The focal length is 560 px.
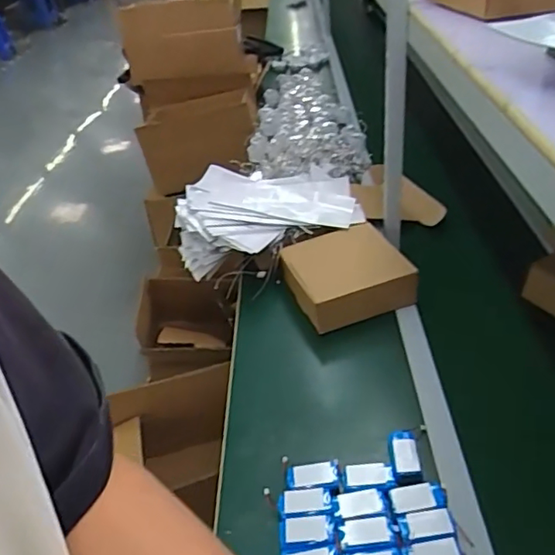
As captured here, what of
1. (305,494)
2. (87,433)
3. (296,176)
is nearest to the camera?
(87,433)

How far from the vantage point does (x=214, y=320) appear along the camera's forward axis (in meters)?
1.694

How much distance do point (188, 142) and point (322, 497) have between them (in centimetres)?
137.5

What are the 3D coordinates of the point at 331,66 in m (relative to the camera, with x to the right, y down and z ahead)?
(0.208, -0.809, 2.096)

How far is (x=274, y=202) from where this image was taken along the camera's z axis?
1177mm

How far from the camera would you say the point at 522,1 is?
730mm

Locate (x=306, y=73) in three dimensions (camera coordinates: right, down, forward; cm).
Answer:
(10.9, -76.0, 203.9)

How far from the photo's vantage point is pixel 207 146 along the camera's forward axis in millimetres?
1822

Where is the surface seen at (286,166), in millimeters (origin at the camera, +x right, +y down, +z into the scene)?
(23, -281, 1392)

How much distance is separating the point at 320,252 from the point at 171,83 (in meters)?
1.213

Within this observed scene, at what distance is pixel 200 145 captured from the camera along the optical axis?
1820mm

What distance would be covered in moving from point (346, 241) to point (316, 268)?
0.321 feet

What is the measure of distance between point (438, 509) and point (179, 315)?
1.177 meters

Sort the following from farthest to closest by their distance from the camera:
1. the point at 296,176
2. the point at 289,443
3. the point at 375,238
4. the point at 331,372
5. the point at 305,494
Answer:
the point at 296,176 → the point at 375,238 → the point at 331,372 → the point at 289,443 → the point at 305,494

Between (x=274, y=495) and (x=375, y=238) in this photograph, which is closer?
(x=274, y=495)

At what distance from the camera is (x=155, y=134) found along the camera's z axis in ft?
6.155

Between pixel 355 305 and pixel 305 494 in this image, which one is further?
pixel 355 305

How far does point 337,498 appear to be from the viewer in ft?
2.378

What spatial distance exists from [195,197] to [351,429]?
2.074ft

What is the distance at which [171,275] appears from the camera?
65.58 inches

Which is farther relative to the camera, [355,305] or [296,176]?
[296,176]

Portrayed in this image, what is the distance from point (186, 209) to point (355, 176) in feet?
1.546

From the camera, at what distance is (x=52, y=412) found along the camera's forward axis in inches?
12.96
